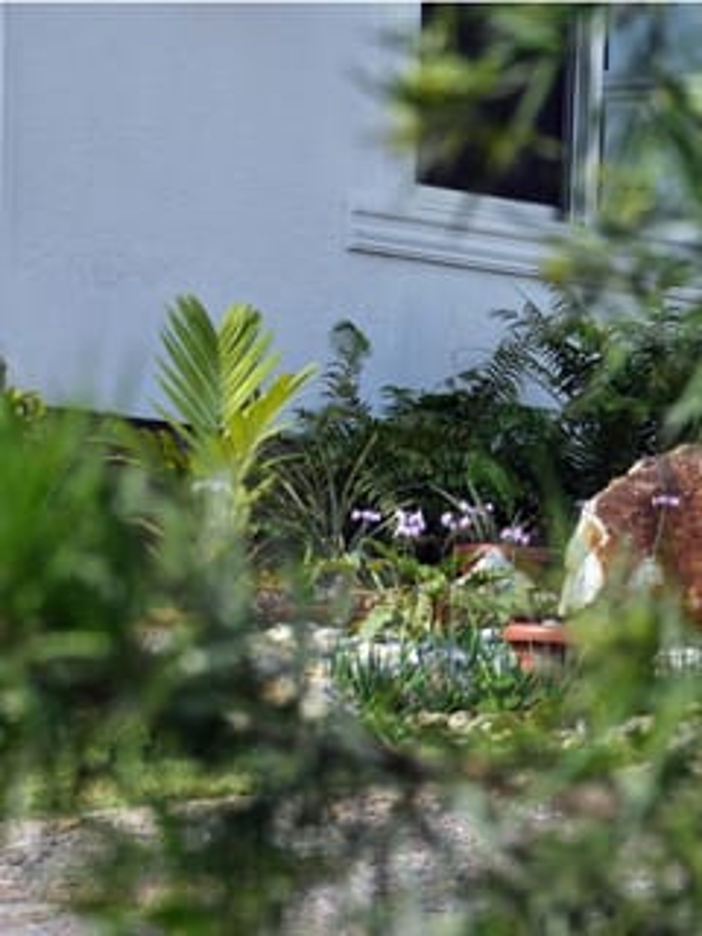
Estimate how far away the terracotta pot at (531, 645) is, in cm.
1482.0
